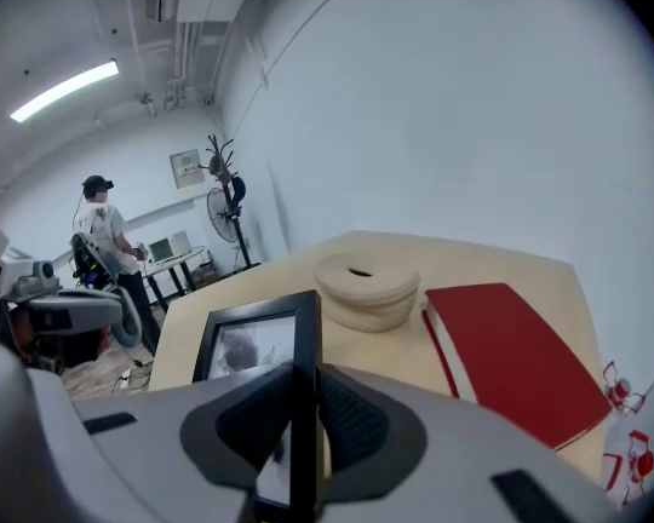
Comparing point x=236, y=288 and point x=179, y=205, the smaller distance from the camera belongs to point x=236, y=288.
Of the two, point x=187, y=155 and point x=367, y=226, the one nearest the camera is point x=367, y=226.
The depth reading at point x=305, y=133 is 1.076 meters.
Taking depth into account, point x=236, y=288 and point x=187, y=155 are 2.846 meters apart.
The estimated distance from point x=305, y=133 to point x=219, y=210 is 1.501 meters.
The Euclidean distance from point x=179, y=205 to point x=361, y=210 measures 2.680 meters.
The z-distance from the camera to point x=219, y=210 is 1.990 meters.
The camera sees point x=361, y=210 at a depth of 0.997 meters.
